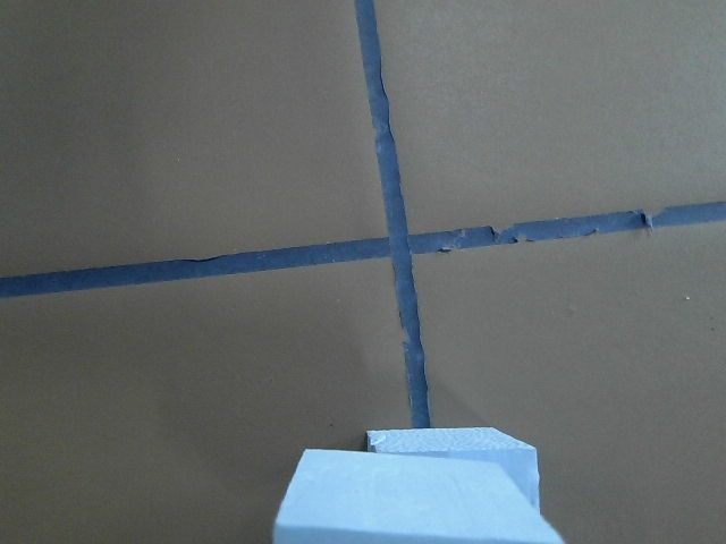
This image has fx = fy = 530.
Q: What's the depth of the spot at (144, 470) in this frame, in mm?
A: Around 241 millimeters.
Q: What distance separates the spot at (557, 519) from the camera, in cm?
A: It's 24.6 centimeters away.
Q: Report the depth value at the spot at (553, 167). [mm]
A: Roughly 270 millimeters from the viewpoint.
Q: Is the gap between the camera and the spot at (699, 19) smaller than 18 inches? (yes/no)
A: Yes.
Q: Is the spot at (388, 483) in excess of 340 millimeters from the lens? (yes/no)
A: No.
